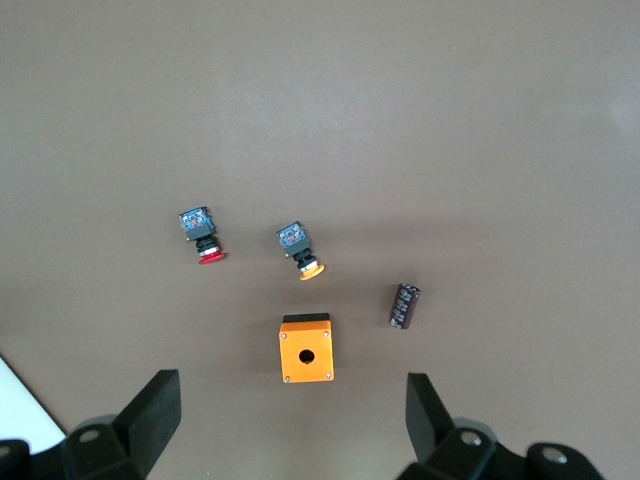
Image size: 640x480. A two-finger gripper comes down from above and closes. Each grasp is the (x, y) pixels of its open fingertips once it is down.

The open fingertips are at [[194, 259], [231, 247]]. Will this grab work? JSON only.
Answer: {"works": true}

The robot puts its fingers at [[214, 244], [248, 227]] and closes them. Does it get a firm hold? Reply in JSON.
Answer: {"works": false, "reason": "finger_hits_object"}

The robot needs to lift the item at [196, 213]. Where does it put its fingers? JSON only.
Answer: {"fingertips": [[186, 248], [229, 226]]}

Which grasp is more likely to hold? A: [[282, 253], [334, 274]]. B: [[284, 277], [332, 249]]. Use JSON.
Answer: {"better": "B", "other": "slips"}

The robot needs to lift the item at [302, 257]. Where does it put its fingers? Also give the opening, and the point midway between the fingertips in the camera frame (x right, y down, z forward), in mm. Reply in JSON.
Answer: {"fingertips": [[284, 253], [313, 235]], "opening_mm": 49, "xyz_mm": [-34, 5, 564]}

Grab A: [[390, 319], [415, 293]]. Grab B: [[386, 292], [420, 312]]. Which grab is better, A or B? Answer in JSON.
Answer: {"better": "B", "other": "finger_hits_object"}

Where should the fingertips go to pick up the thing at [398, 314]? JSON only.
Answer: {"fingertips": [[388, 300], [418, 308]]}

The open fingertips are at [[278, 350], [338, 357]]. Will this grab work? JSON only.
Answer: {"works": true}

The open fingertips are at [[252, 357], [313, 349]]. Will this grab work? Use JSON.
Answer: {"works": false, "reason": "finger_hits_object"}

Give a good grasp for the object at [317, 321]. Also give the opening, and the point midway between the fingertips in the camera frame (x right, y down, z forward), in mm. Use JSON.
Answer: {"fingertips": [[276, 348], [337, 344]], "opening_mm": 90, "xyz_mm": [-22, 154, 568]}

